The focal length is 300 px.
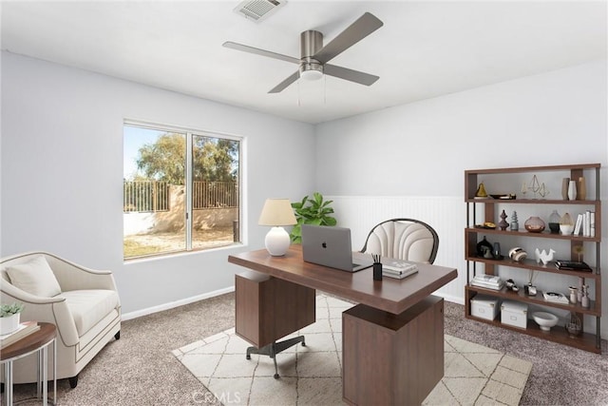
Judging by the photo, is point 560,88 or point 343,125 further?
point 343,125

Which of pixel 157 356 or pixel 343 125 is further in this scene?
pixel 343 125

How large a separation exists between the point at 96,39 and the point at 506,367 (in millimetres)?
4046

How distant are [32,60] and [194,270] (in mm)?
2587

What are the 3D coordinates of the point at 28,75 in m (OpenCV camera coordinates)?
(-2.43, -1.12, 2.60)

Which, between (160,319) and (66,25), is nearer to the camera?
(66,25)

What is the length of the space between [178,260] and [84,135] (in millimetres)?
1632

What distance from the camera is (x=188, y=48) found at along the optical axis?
2.44 m

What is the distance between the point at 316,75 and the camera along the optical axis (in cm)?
209

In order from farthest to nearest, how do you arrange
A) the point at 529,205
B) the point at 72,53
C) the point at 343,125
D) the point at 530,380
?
1. the point at 343,125
2. the point at 529,205
3. the point at 72,53
4. the point at 530,380

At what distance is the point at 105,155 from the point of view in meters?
3.02

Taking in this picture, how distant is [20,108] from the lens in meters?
2.56

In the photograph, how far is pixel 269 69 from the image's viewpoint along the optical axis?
2.88m

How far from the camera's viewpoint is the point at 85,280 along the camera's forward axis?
8.46 ft

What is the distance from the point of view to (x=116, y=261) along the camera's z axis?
3092mm

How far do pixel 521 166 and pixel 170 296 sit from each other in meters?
4.14

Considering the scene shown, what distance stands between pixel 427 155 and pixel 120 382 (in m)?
3.87

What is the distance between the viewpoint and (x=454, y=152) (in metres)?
3.60

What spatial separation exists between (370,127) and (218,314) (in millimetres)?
3262

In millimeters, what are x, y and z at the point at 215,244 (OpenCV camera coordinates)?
(-1216, 572, 4039)

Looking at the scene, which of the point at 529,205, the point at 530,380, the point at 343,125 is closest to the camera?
the point at 530,380

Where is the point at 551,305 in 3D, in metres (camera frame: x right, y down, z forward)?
(2.26, 0.94, 2.69)

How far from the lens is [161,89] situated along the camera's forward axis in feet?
11.1
